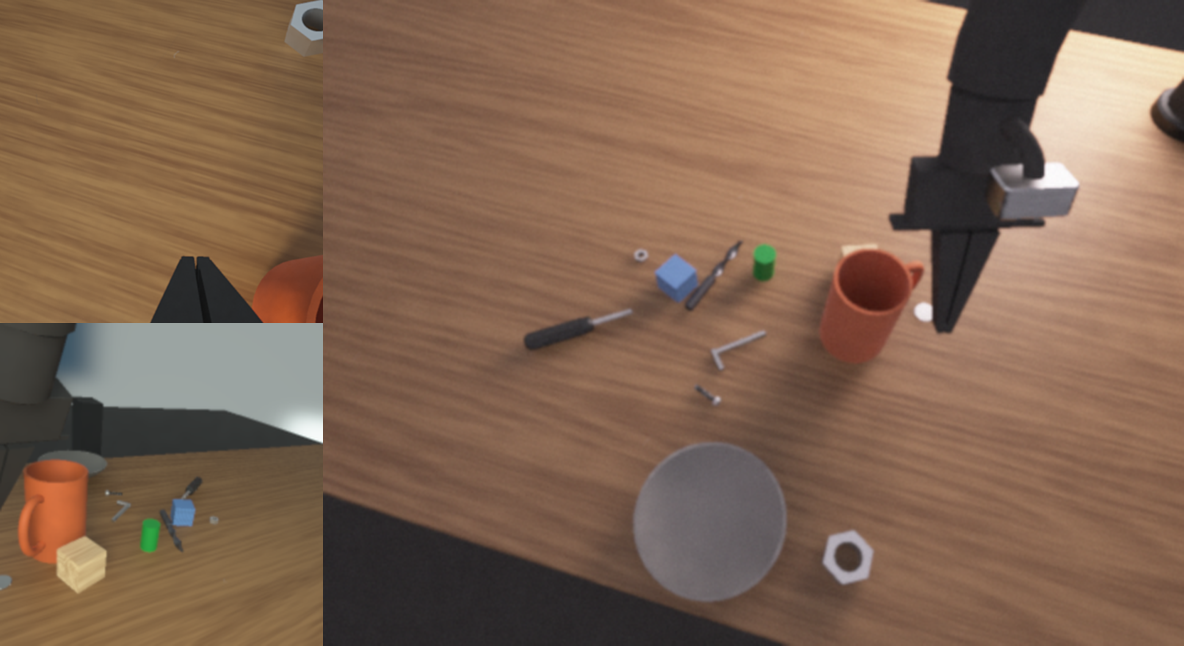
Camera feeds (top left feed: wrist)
Range to the nut at 317,19 (centimeters)?
27 cm
Could you estimate how far the spot at 119,306 is from the camera (centimeters)?
22 cm
How far does the camera sit from the spot at 307,86 (centimeters)?
26 cm
Distance from the spot at 119,306 to the spot at 76,134 (centimeters)?
13 cm
